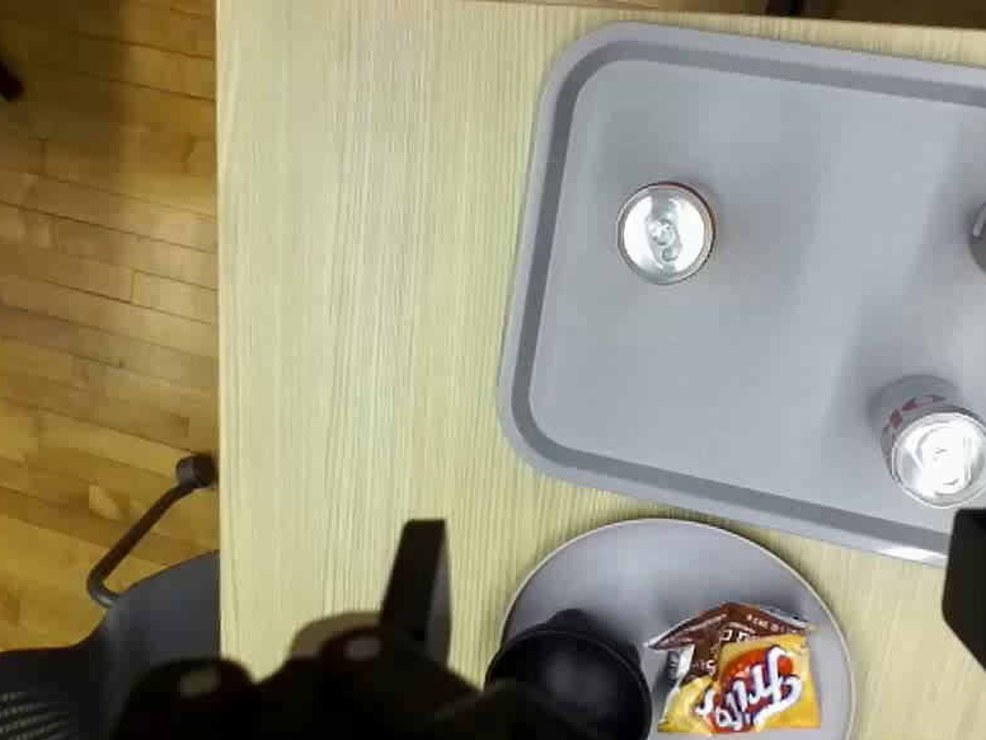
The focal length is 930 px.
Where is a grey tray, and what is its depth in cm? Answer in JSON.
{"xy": [796, 331], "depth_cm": 61.2}
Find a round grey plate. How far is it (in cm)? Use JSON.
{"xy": [643, 558], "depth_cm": 68.2}
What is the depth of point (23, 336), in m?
1.631
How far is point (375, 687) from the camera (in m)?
0.104
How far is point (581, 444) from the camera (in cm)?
67.1
